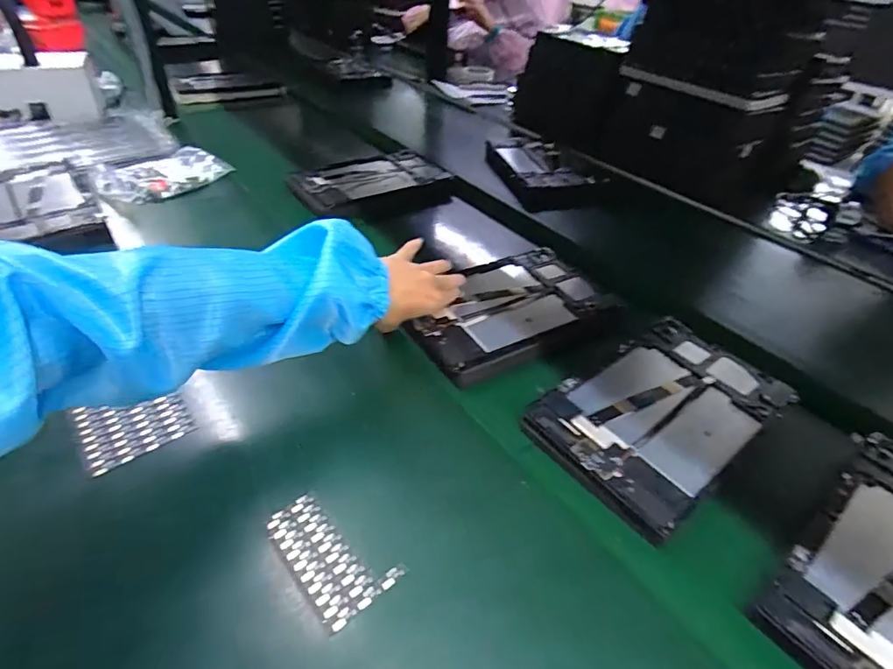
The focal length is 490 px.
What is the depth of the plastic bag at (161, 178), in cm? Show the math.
Edge pixels: (95, 190), (226, 162)
True size ≈ 21.8 cm
Size in the image = √((226 - 95)² + (190 - 162)²) = 134 px
Depth = focal length · true size / size in the image = 490 · 21.8 / 134 = 79.7 cm
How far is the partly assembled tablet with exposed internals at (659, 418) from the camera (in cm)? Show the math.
Edge pixels: (719, 347), (586, 488)
True size ≈ 18.4 cm
Size in the image = √((719 - 586)² + (488 - 347)²) = 194 px
Depth = focal length · true size / size in the image = 490 · 18.4 / 194 = 46.5 cm
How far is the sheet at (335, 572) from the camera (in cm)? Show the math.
Edge pixels: (286, 505), (370, 604)
True size ≈ 9.6 cm
Size in the image = √((370 - 286)² + (604 - 505)²) = 130 px
Depth = focal length · true size / size in the image = 490 · 9.6 / 130 = 36.2 cm
